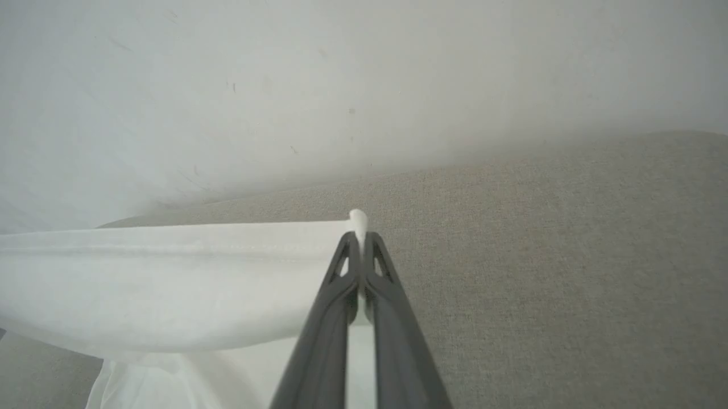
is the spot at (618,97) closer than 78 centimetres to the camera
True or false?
True.
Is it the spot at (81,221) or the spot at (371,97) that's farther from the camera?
The spot at (81,221).
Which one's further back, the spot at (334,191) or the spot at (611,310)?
The spot at (334,191).
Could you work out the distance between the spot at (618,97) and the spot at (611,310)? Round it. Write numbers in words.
Thirty centimetres.
